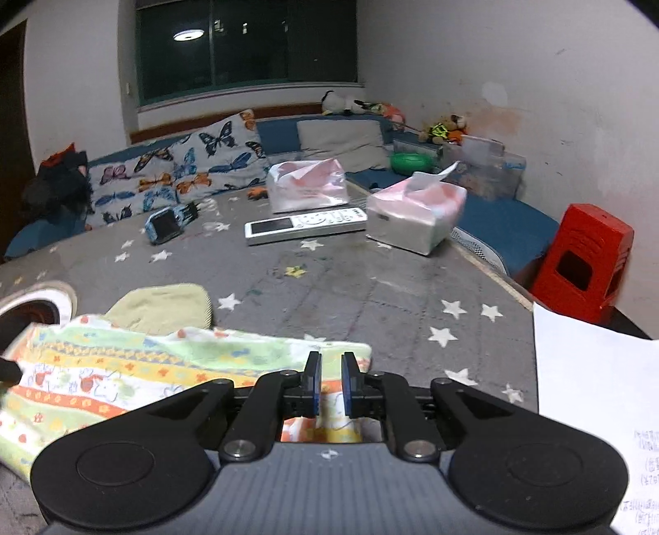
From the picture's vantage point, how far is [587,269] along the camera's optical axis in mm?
809

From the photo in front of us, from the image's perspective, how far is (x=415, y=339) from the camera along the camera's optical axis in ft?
0.718

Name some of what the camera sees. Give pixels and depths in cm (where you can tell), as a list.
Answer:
- plain yellow-green cuff (165, 307): 22.8 cm
- white remote control (305, 226): 35.5 cm
- red plastic stool (585, 264): 81.8 cm
- small blue watch-like gadget (167, 224): 36.9 cm
- grey star-patterned table cover (371, 288): 27.2 cm
- white paper sheet (593, 383)

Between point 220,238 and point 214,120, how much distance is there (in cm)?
198.6

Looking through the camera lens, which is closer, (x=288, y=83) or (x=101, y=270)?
(x=101, y=270)

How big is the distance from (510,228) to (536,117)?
66.2 cm

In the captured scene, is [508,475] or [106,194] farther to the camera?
[106,194]

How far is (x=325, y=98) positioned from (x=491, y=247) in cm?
161.3

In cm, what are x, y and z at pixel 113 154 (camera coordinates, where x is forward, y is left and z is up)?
(139.9, 133.0, 80.2)

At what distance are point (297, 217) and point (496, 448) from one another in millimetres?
357

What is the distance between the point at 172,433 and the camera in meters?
0.055

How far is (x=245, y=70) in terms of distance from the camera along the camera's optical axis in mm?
2061

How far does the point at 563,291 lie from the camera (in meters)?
0.920

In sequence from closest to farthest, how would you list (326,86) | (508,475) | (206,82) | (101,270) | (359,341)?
(508,475), (359,341), (101,270), (206,82), (326,86)

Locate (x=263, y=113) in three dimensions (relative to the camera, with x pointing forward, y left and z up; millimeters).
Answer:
(1941, 489, 1249)

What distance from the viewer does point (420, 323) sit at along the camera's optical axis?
0.761 ft

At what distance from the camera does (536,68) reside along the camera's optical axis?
0.952m

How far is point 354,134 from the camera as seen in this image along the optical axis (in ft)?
5.977
